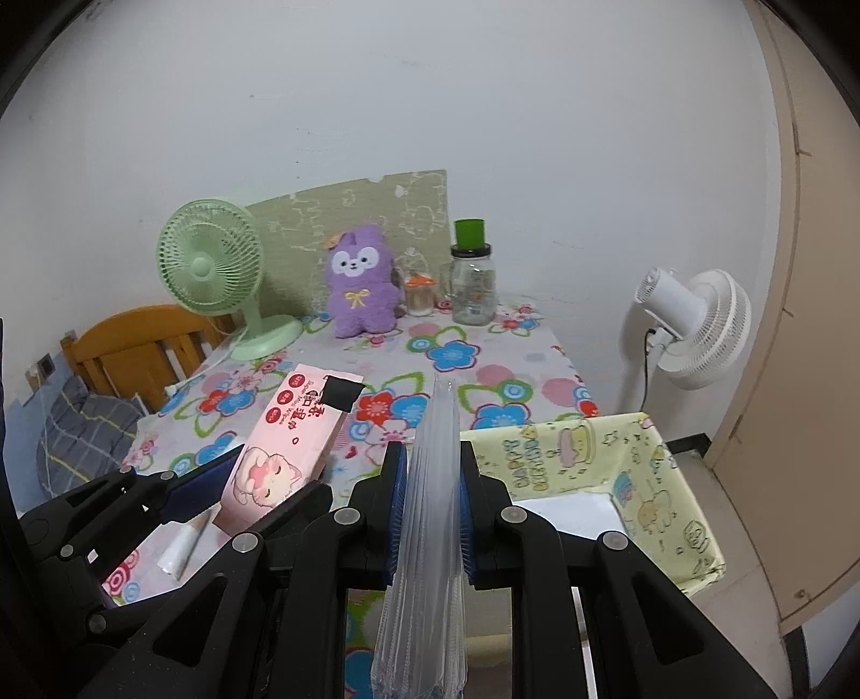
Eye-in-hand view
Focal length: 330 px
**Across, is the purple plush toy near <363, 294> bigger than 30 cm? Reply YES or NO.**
NO

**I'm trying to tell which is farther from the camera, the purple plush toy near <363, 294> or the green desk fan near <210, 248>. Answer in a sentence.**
In terms of distance to the camera, between the purple plush toy near <363, 294> and the green desk fan near <210, 248> the larger belongs to the purple plush toy.

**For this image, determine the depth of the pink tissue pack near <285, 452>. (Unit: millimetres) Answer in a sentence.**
Measured from the camera, the pink tissue pack near <285, 452> is 131 mm away.

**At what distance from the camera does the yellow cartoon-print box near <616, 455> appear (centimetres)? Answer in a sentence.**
Relative to the camera, the yellow cartoon-print box near <616, 455> sits at a depth of 24 cm.

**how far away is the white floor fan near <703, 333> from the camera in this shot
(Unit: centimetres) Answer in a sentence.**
The white floor fan near <703, 333> sits 50 cm from the camera.

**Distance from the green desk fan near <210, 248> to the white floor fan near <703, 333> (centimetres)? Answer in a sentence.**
The green desk fan near <210, 248> lies at a distance from the white floor fan near <703, 333> of about 93 cm.

